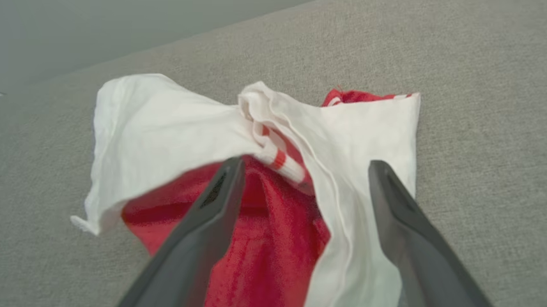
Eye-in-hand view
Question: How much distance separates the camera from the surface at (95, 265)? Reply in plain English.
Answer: Estimated at 21.1 cm.

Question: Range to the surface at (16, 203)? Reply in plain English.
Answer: About 27.5 cm.

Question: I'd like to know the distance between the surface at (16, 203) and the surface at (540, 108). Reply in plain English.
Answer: That's roughly 40.0 cm.

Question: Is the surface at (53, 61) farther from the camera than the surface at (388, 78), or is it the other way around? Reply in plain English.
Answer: The surface at (53, 61) is farther.

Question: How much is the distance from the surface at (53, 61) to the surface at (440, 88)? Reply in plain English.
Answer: About 77.2 cm, straight-line.

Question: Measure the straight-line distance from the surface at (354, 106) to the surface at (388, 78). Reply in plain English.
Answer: About 6.9 cm.

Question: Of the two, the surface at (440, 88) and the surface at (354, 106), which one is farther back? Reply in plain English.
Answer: The surface at (440, 88) is farther.

